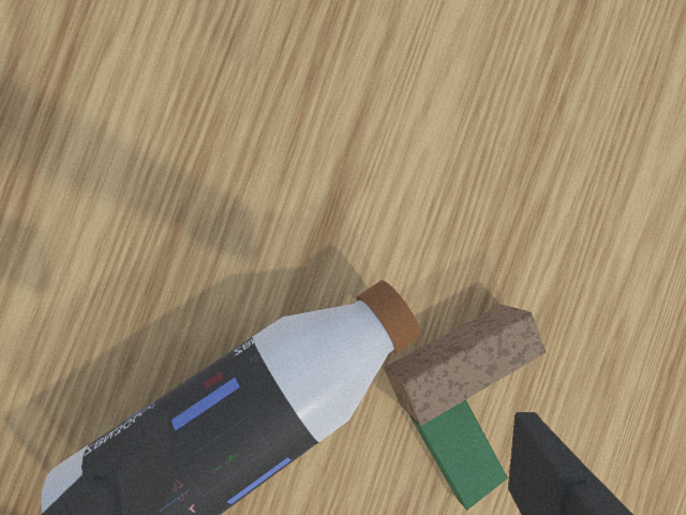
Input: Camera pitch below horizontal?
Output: approximately 75 degrees
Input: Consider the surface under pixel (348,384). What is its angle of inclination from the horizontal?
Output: approximately 27 degrees
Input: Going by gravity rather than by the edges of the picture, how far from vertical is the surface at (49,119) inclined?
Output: approximately 90 degrees
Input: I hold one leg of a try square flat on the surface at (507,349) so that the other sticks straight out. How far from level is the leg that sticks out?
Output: approximately 90 degrees
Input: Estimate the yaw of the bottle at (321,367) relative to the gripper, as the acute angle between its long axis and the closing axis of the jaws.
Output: approximately 32 degrees
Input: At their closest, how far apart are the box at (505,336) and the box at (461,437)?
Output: approximately 0.4 cm
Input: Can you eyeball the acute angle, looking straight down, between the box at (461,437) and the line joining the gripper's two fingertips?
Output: approximately 60 degrees
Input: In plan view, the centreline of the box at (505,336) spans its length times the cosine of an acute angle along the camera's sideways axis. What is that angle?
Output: approximately 24 degrees
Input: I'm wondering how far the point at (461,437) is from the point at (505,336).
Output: approximately 5.8 cm
